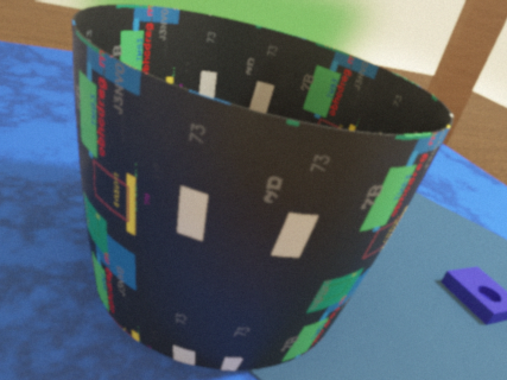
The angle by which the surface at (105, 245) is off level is 83°.
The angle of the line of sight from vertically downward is 63°.
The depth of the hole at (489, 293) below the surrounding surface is 10 millimetres.
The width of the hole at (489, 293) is 26 millimetres.
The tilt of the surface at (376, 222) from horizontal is 86°.
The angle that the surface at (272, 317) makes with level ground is 83°.
